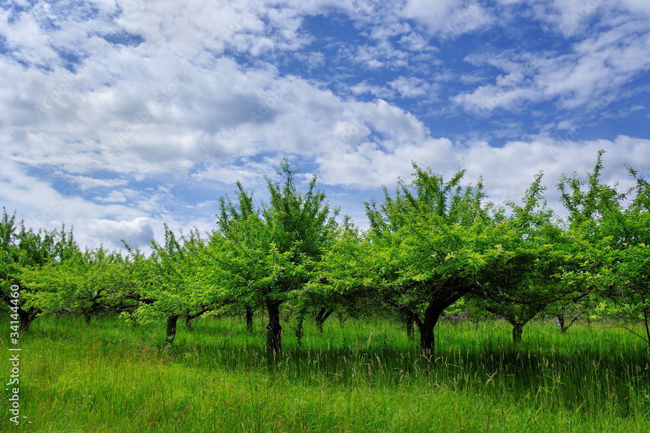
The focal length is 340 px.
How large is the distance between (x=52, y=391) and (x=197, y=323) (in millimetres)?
13048

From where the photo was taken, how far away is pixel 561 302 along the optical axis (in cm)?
812

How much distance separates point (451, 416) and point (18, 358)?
9.05m

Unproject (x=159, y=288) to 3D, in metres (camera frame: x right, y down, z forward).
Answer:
(-5.59, 2.43, 11.37)

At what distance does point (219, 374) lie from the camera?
736cm

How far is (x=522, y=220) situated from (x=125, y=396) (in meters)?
9.00

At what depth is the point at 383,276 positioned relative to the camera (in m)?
7.84

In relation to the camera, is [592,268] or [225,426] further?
[592,268]

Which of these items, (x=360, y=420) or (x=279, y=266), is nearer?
(x=360, y=420)

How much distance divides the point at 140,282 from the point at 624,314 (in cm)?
1521

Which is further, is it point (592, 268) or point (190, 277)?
point (190, 277)

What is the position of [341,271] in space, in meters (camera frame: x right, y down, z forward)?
(0.39, 1.29, 7.89)

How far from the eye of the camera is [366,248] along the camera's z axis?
803cm

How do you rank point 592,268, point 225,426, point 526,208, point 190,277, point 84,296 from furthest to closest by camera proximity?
1. point 84,296
2. point 190,277
3. point 526,208
4. point 592,268
5. point 225,426

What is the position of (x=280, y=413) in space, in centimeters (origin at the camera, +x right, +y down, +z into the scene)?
(-66, 292, 500)

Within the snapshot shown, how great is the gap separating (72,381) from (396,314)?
10.2m

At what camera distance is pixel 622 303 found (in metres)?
7.02

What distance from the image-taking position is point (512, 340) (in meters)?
11.9

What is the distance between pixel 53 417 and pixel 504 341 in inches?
427

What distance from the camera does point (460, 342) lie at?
37.1 ft

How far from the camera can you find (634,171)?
9023 millimetres

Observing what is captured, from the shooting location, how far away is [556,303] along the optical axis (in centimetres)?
839

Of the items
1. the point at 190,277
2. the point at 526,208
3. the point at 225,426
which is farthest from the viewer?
the point at 190,277
